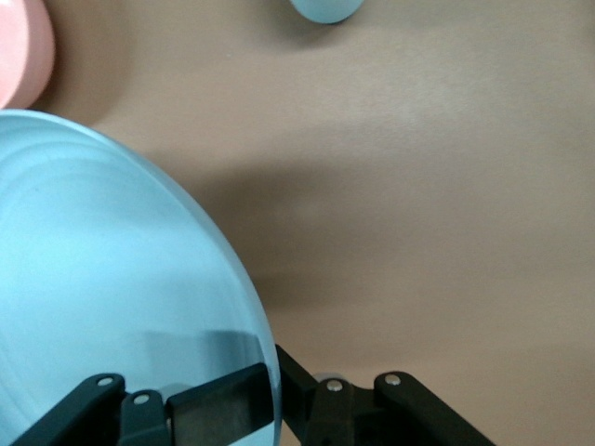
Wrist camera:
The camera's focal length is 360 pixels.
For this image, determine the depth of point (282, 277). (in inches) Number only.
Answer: 11.7
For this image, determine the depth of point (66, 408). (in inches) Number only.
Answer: 3.8
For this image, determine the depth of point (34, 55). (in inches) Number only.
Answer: 9.3
